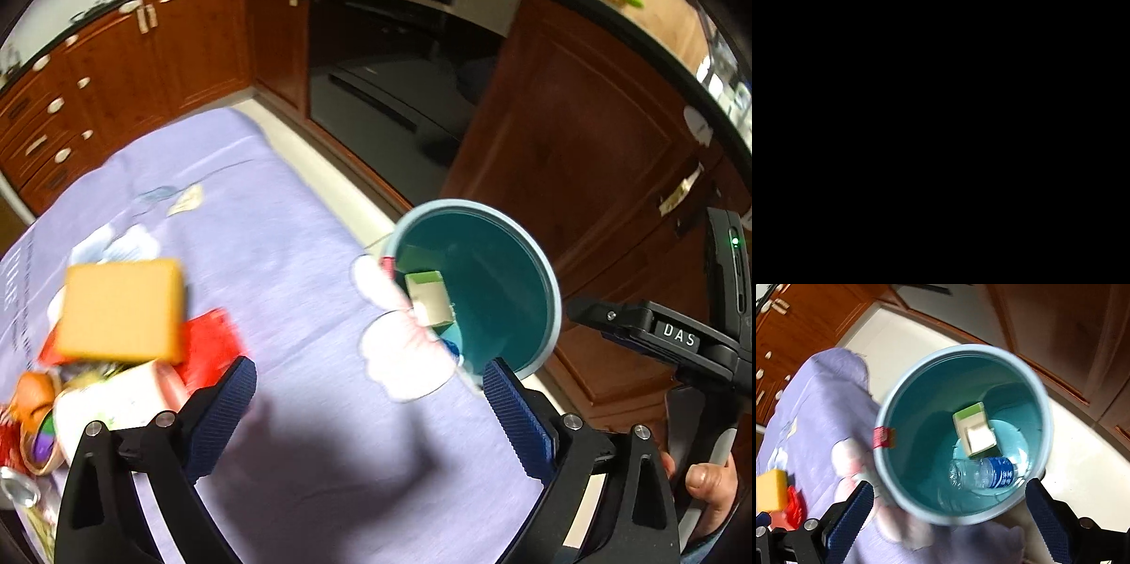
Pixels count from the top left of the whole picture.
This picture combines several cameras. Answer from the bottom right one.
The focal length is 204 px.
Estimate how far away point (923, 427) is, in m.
0.37
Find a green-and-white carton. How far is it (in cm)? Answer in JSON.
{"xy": [973, 429], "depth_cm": 38.8}
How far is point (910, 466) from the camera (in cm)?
31.8
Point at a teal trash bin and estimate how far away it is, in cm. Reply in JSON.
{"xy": [1047, 419], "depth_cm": 19.7}
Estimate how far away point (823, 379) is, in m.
0.34
